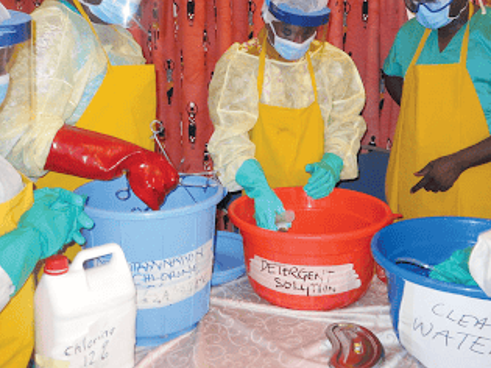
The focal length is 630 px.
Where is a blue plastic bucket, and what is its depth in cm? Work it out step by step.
Position in the image: (161, 250)
Opposite edges: (125, 178), (187, 331)
Size in pixels = √((187 − 125)² + (331 − 178)²) = 165 px
Actual size ≈ 29.5 cm
Depth = focal length × actual size / size in pixels = 630 × 29.5 / 165 = 112.6 cm
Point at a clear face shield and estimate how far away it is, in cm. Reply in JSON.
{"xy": [0, 63], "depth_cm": 103.4}
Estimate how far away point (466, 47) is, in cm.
172.4
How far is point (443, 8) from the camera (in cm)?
170.6
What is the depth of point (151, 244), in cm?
109.0
